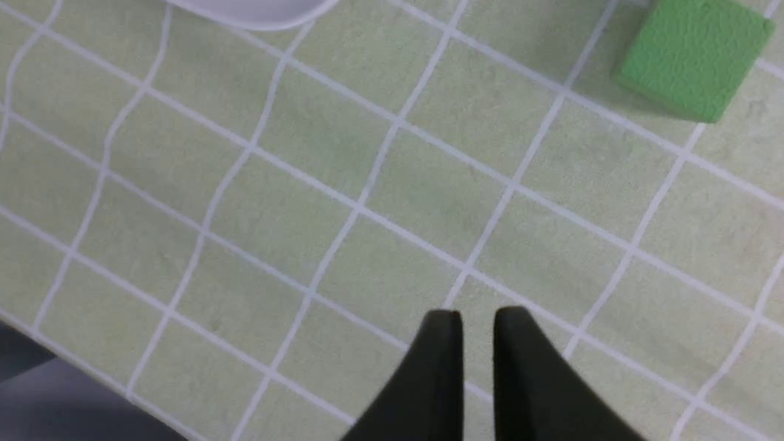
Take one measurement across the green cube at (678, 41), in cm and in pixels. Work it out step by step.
Physical span ~ 3.6 cm
Edges: (643, 21), (743, 80)
Span in pixels = sqrt((743 - 643)**2 + (80 - 21)**2) = 116 px
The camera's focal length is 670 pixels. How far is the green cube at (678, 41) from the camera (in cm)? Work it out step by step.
Depth = focal length * physical span / span in pixels = 670 * 3.6 / 116 = 20.8 cm
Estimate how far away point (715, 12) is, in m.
0.209
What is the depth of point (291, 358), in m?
0.272
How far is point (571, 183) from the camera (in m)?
0.252
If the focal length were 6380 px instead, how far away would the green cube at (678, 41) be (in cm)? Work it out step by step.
Depth = focal length * physical span / span in pixels = 6380 * 3.6 / 116 = 198.0 cm
